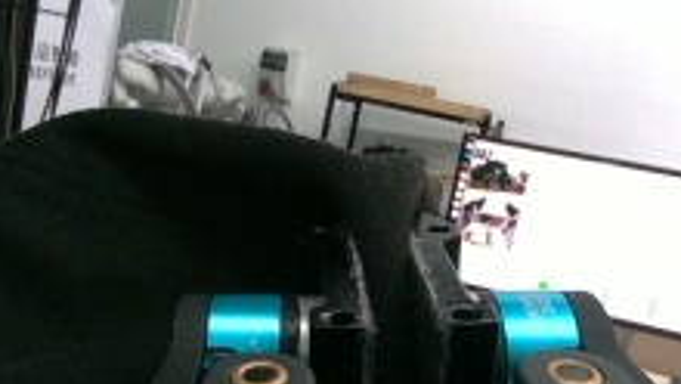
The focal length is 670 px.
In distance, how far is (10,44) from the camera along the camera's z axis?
114.8 centimetres

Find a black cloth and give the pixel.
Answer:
[32,323]

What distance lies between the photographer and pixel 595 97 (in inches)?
113.07

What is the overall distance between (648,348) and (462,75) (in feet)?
4.595

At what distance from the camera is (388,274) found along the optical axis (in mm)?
110

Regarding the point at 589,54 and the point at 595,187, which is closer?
the point at 595,187

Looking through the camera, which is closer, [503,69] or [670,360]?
[670,360]

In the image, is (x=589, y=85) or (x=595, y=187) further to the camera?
(x=589, y=85)

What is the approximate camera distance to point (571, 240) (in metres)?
1.555

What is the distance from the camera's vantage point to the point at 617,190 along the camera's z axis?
152.7cm

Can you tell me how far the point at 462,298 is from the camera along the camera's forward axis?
91 millimetres

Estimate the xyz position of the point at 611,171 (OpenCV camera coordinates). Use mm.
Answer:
(596, -41, 1529)

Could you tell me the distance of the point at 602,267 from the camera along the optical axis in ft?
5.063

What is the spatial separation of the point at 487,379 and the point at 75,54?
2262 mm

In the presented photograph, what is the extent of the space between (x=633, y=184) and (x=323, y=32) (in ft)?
6.773

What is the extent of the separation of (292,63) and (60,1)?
149.0cm

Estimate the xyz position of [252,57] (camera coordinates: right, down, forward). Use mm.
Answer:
(-453, -677, 3453)

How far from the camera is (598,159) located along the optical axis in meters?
1.537
